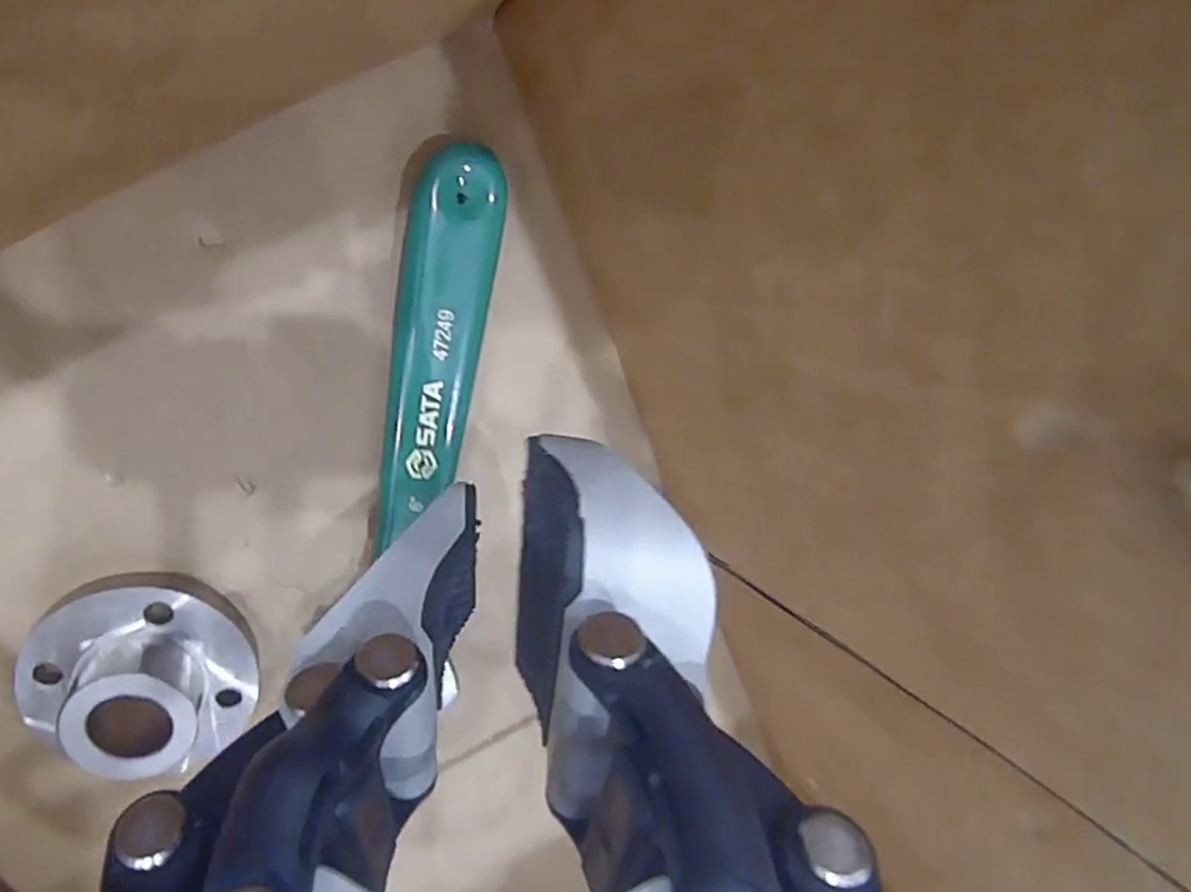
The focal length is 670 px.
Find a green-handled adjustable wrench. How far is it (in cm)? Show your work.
Location: (455, 221)
Edges: (392, 346), (477, 359)
Apparent size = √((477 - 392)² + (359 - 346)²) = 86 px
Physical size ≈ 2.4 cm
Distance = focal length · physical size / apparent size = 670 · 2.4 / 86 = 18.7 cm
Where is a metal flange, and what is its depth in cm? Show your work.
Location: (138, 675)
Edges: (136, 575), (136, 778)
Apparent size = 778 - 575 = 203 px
Physical size ≈ 5.7 cm
Distance = focal length · physical size / apparent size = 670 · 5.7 / 203 = 18.8 cm
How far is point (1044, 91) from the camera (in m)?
0.07
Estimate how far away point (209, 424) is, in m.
0.18
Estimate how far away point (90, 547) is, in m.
0.19
